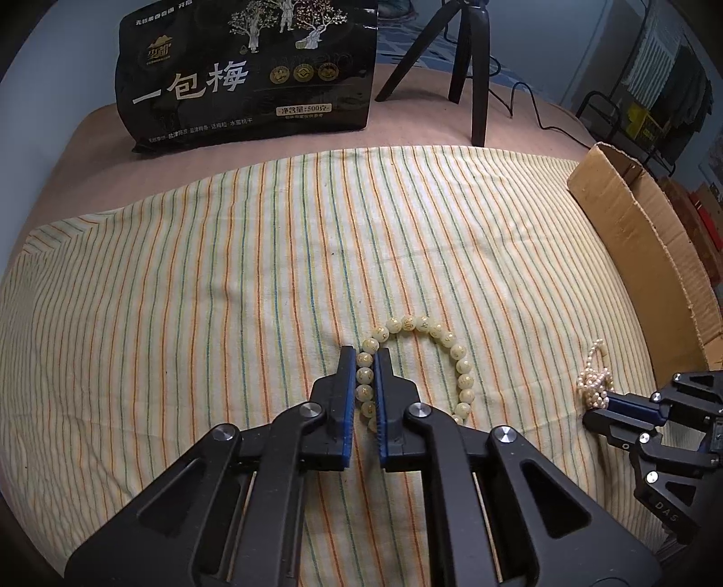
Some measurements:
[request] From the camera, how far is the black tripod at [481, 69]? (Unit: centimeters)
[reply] Around 19.0 centimeters.
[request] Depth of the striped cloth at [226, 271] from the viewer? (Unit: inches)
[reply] Around 5.4 inches.
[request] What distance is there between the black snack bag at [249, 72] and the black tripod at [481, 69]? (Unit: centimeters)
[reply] Around 21.1 centimeters.
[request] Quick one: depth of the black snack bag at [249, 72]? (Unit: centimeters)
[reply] Around 16.5 centimeters.
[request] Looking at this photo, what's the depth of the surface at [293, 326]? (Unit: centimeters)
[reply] Around 12.8 centimeters.
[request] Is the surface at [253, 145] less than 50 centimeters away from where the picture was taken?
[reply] Yes.
